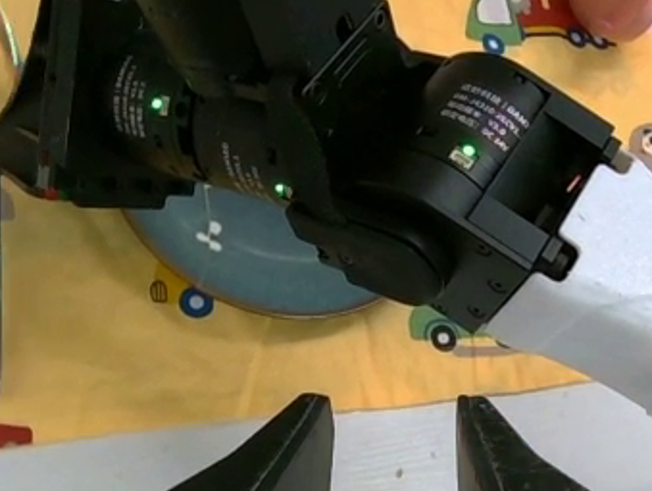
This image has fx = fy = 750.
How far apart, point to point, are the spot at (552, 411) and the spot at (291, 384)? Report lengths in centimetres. Roughly 17.6cm.
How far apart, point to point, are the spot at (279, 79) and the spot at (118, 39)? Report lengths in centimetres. Roughly 11.1cm.
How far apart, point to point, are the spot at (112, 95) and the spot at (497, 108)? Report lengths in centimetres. Roughly 15.9cm.
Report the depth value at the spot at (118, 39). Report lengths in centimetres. Approximately 32.1cm.
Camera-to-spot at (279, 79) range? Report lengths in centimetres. It's about 24.0cm away.
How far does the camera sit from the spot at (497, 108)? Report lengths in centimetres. I'd estimate 24.0cm.
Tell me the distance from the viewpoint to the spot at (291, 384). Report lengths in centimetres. The spot at (291, 384) sits about 43.8cm away.
